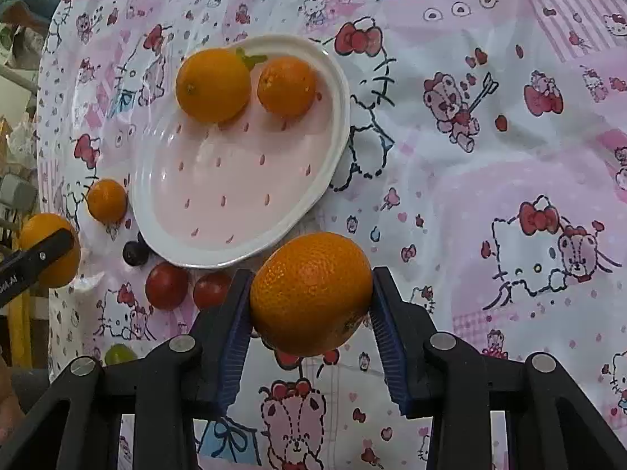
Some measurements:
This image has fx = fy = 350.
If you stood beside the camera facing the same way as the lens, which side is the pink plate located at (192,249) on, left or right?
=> left
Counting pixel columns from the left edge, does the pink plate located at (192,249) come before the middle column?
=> yes
